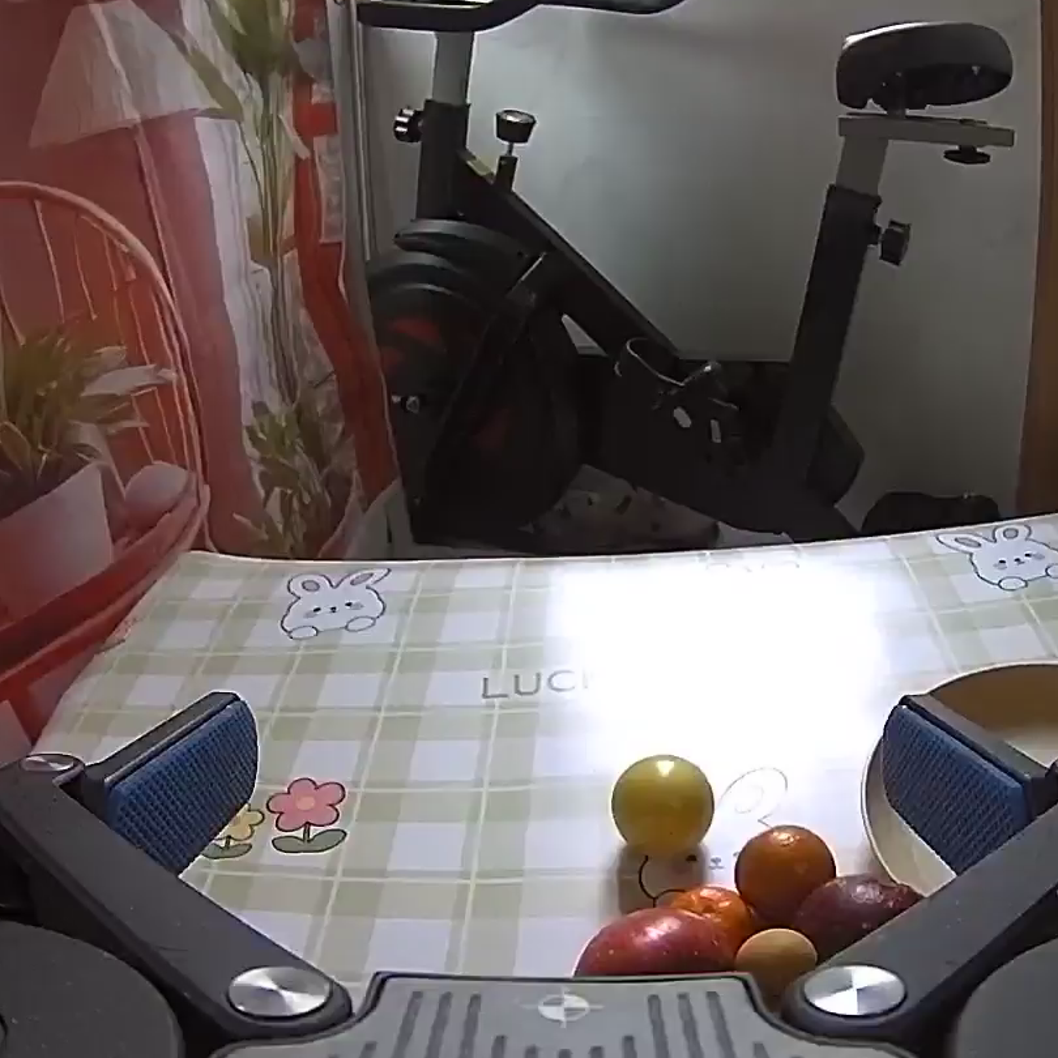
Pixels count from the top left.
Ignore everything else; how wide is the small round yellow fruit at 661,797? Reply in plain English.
Best guess: 4.5 centimetres.
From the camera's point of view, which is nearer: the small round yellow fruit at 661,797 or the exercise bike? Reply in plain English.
The small round yellow fruit is nearer.
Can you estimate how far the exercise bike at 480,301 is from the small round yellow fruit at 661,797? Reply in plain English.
About 103.8 centimetres apart.
